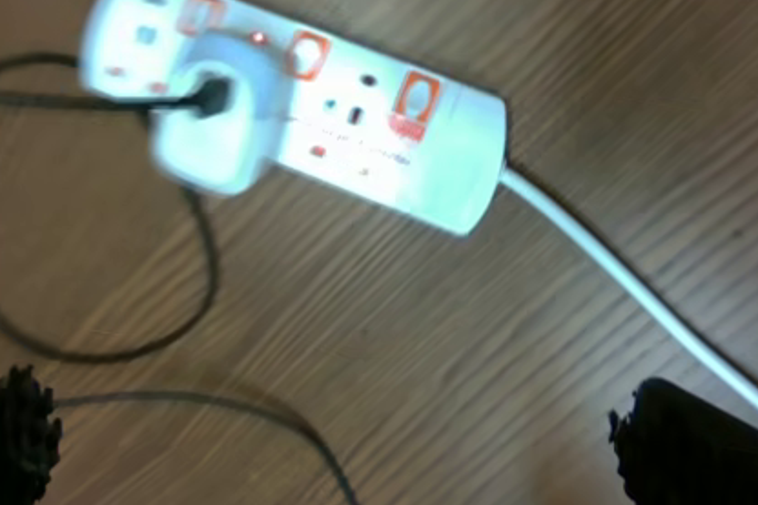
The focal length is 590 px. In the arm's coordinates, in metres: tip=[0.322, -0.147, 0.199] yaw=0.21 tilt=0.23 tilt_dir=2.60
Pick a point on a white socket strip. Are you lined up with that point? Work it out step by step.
White socket strip: pixel (394, 133)
Spot straight below the gripper: (417, 159)
Gap right in the image ~ -0.011 m
Gap up in the image ~ 0.011 m
Image right, in the arm's axes = (cos(yaw), sin(yaw)) = (cos(0.21), sin(0.21)) = (0.978, 0.208)
Image up, in the arm's axes = (-sin(yaw), cos(yaw)) = (-0.208, 0.978)
Move = gap right * image right + gap up * image up = -0.011 * (0.978, 0.208) + 0.011 * (-0.208, 0.978) = (-0.013, 0.008) m
Goal = tip + move = (0.322, -0.147) + (-0.013, 0.008) = (0.309, -0.139) m
Distance to move = sqrt((-0.013)**2 + 0.008**2) = 0.015 m
Lined up (within 0.02 m)? 0.015 < 0.02, so yes
